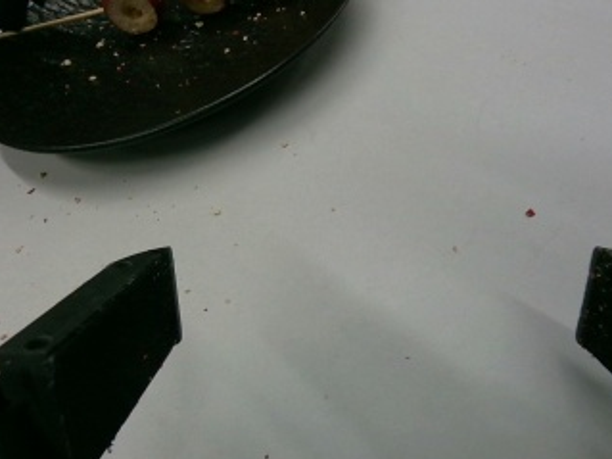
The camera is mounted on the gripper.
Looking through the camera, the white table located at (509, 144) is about 6 inches away.
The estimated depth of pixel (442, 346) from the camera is 4 inches.
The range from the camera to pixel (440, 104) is 6 inches.
